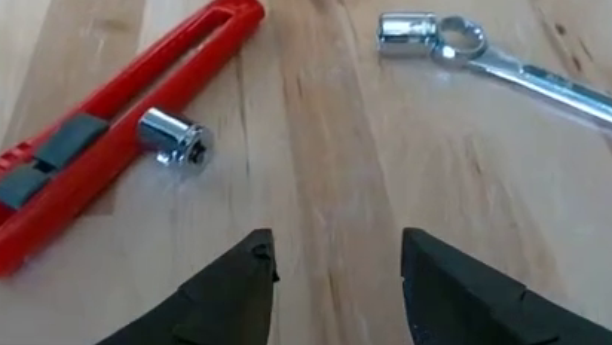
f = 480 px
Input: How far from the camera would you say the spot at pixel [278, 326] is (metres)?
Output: 0.129m.
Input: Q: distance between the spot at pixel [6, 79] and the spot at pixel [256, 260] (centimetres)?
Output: 15.8cm.
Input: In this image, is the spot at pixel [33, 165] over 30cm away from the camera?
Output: No.
